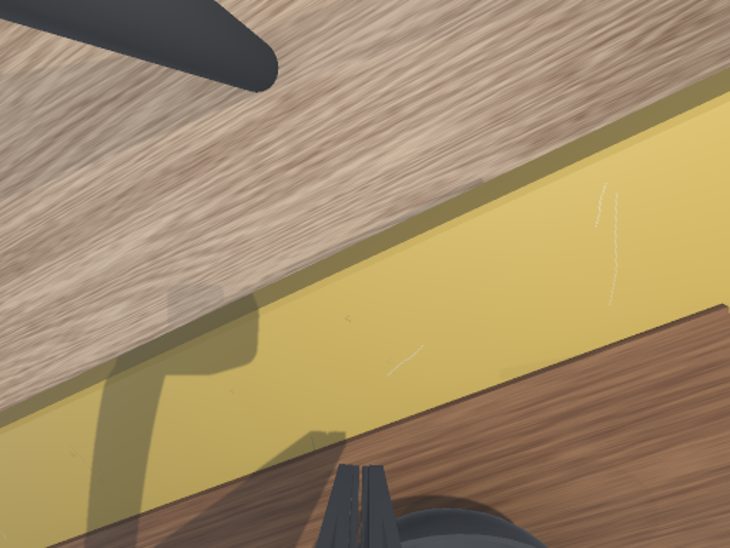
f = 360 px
Please determine whether point (556, 323) is closer to the camera than point (608, 22).
Answer:
Yes
how far is point (561, 201) from point (608, 22) in real life
Answer:
784 mm
I'd like the distance from the camera to point (233, 150).
Answer:
729 mm
What's the depth of point (207, 458) in this frame?
Answer:
154 mm
Next, the distance between point (100, 251) and point (556, 323).
Answer:
962 mm
How far is it from point (207, 458) over to point (233, 150)?
Answer:
694 mm
